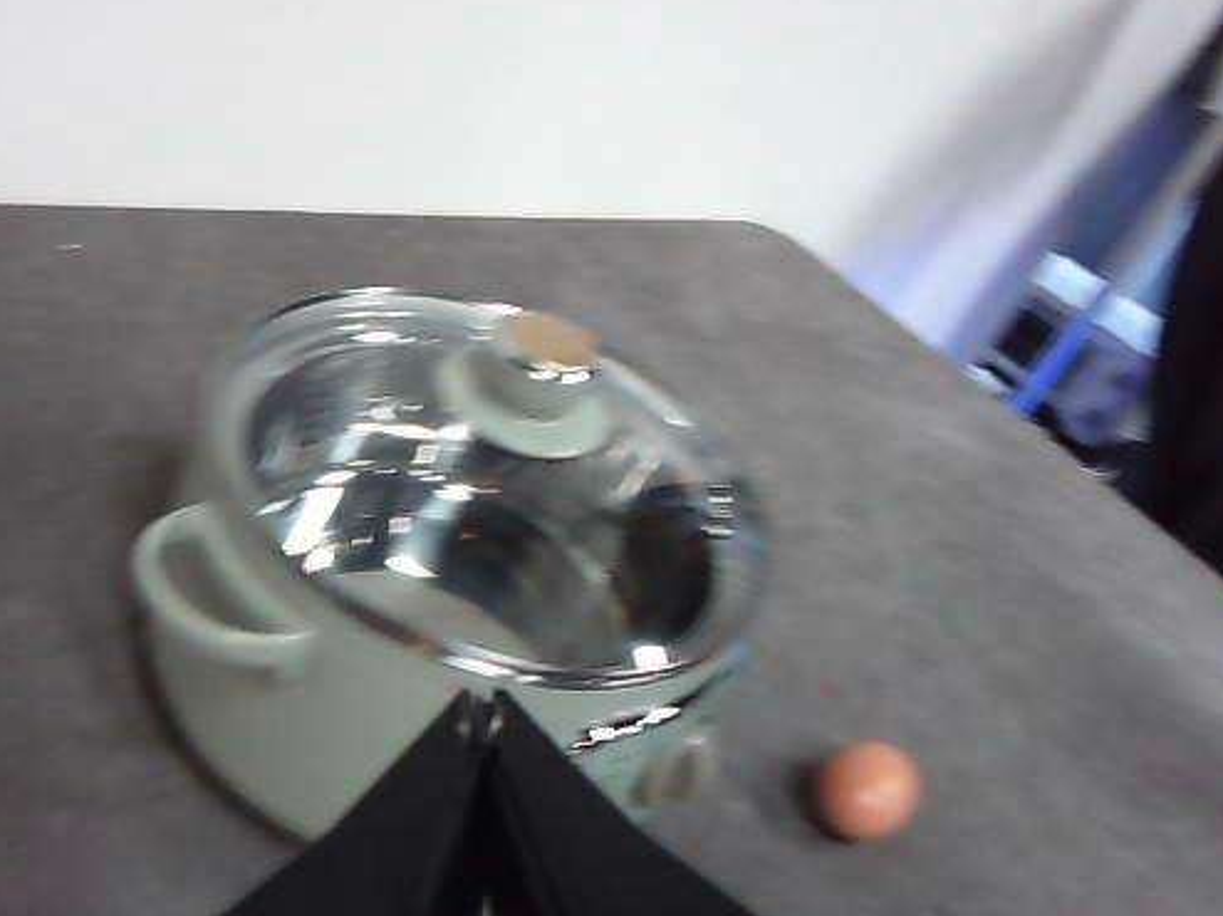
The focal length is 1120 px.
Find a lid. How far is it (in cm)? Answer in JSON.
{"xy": [399, 493], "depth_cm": 55.4}
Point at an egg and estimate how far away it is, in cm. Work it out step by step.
Position in the image: (867, 783)
Edge pixels: (815, 789), (922, 789)
Apparent size = 922 − 815 = 107 px
True size ≈ 4.9 cm
Depth = focal length × true size / apparent size = 1120 × 4.9 / 107 = 51.3 cm
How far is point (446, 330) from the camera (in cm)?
53.0
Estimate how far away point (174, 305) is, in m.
0.715
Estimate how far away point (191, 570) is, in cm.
39.8
